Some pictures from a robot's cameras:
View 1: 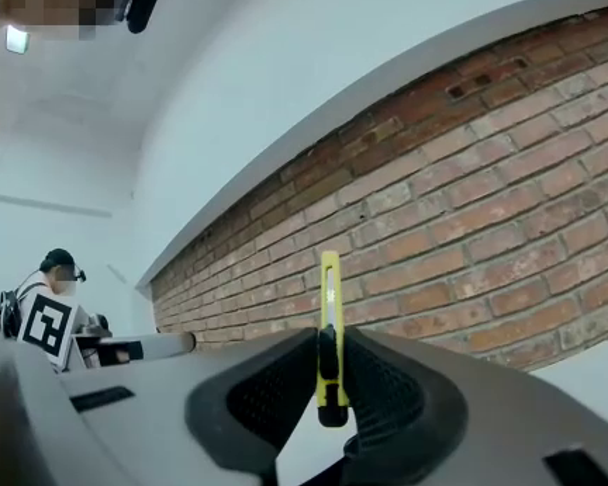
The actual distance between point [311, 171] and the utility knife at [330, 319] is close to 55.7 centimeters.
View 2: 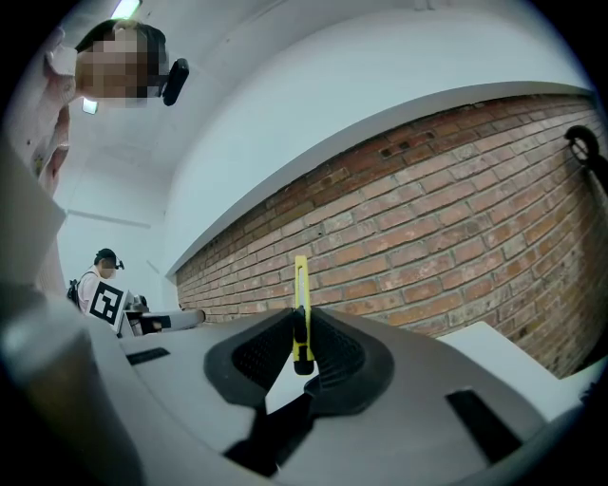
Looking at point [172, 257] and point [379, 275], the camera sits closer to point [379, 275].
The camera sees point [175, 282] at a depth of 141.2 centimeters.
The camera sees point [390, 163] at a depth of 41.5 centimeters.
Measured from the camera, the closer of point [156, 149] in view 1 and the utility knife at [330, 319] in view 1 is the utility knife at [330, 319] in view 1.
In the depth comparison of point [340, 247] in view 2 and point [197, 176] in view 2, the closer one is point [340, 247] in view 2.
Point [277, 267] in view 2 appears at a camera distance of 60.2 centimeters.
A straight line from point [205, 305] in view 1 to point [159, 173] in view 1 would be 92.4 centimeters long.
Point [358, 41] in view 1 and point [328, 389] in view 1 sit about 62.1 centimeters from each other.
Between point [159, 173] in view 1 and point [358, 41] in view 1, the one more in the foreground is point [358, 41] in view 1.
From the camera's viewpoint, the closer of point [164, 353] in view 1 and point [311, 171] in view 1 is point [164, 353] in view 1.
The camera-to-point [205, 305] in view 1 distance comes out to 99.7 centimeters.
